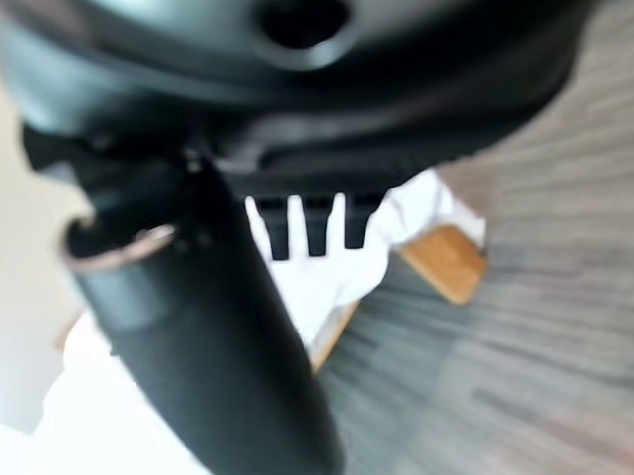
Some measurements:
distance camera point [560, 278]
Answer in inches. I'd estimate 28.1 in.
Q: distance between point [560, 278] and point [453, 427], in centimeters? Somewhere around 42.2 cm.
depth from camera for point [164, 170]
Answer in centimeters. It's about 6.5 cm away.
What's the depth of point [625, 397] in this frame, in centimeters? About 51.5 cm from the camera.
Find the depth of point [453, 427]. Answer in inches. Around 27.0 in.
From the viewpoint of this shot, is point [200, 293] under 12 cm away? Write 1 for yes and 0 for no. 1
